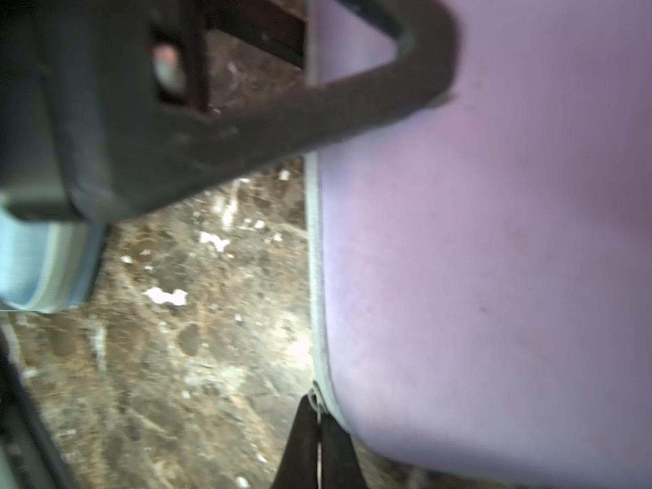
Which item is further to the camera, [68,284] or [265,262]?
[68,284]

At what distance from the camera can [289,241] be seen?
12.6 cm

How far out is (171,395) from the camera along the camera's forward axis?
0.476 feet

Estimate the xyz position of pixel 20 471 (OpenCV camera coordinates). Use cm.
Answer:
(-23.3, 16.1, 19.4)

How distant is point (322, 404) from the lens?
8.4 cm

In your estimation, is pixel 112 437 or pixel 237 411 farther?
pixel 112 437

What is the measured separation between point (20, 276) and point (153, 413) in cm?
10.4

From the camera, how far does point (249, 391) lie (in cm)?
12.7

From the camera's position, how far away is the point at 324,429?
7.3 centimetres

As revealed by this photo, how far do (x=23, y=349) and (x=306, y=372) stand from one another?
0.837 ft

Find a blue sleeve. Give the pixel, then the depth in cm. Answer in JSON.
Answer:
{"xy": [16, 261], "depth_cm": 14.5}

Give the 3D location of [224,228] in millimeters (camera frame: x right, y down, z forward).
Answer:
(-53, -8, 141)

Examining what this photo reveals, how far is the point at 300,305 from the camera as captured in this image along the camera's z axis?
12.1 centimetres

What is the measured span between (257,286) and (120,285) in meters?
0.107

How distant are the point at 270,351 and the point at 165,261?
3.27 inches

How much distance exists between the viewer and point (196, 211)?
0.150 m

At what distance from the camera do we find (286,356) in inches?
4.76

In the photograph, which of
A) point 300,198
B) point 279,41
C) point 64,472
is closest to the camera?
point 279,41
